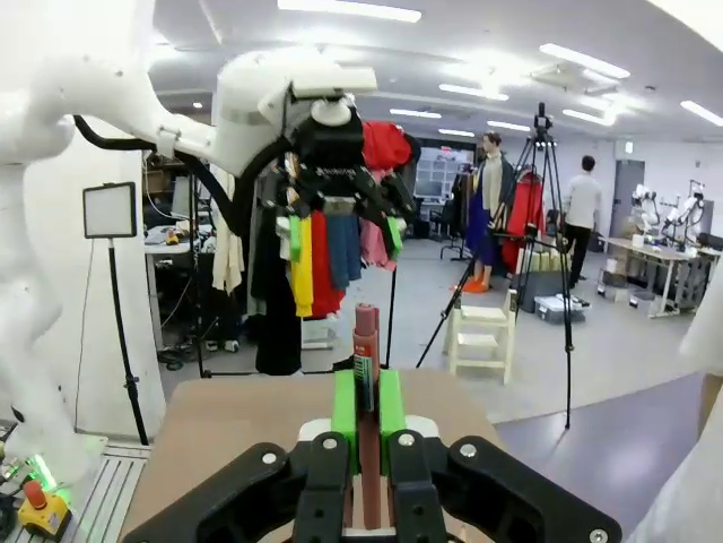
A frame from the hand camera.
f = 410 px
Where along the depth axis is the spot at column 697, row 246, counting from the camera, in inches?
approximately 166.3 inches
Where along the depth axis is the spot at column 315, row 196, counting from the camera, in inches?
approximately 15.4 inches
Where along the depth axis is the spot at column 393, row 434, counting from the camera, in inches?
approximately 5.0 inches
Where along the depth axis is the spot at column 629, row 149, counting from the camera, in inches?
approximately 232.5 inches
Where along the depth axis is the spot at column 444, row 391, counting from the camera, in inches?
approximately 32.2 inches
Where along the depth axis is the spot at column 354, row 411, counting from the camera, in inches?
approximately 5.6 inches
